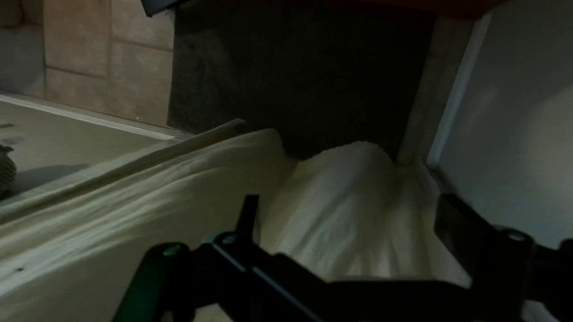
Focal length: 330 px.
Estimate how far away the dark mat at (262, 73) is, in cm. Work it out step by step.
Actual span ≈ 85.5 cm
Edge pixels: (173, 64), (416, 91)
Apparent span = √((416 − 173)² + (91 − 64)²) = 244 px
Depth = focal length × actual span ÷ apparent span = 330 × 85.5 ÷ 244 = 115.6 cm
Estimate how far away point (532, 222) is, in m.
0.515
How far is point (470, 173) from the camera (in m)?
0.791
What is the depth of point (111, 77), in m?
1.260
